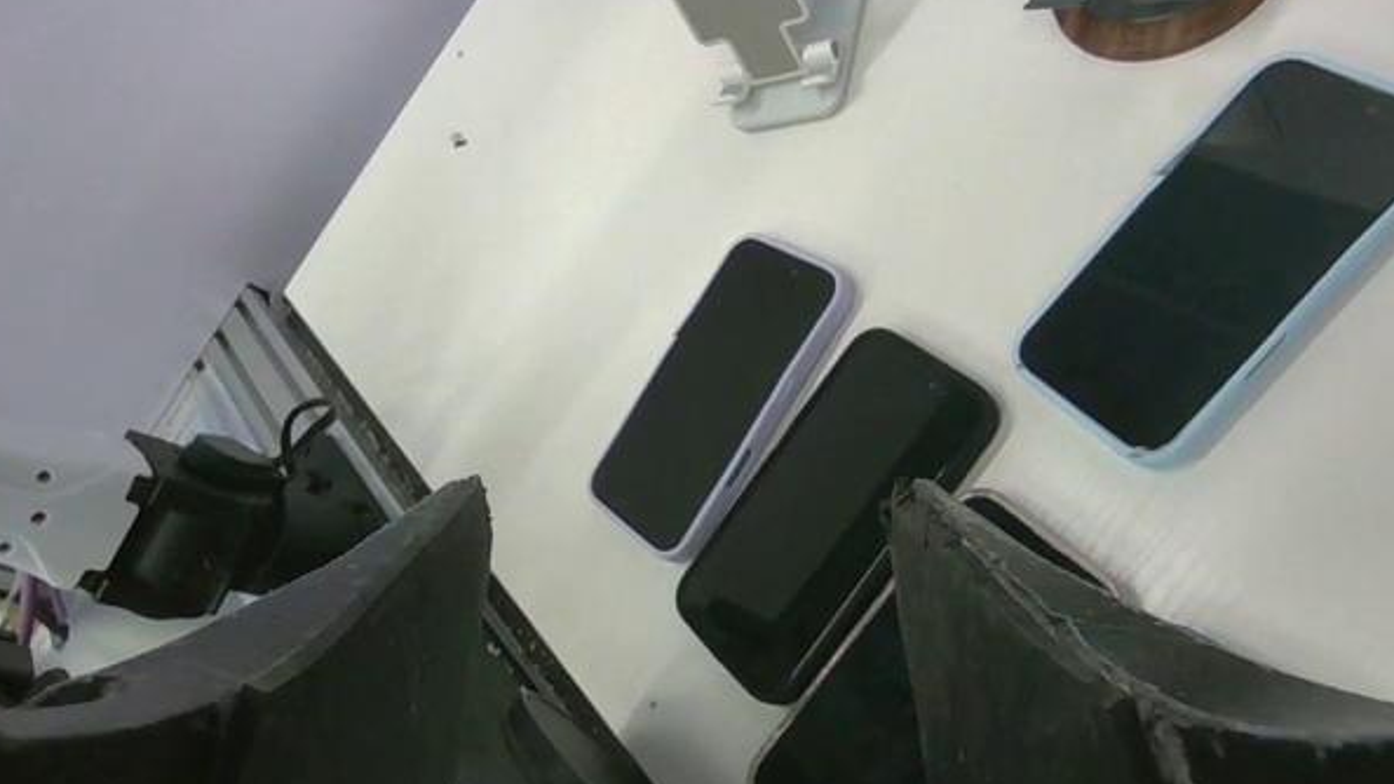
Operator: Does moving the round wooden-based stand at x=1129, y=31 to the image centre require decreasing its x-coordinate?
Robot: yes
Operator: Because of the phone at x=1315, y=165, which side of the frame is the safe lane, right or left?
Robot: left
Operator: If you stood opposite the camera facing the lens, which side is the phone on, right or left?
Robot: left
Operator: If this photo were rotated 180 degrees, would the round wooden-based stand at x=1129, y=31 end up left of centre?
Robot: yes
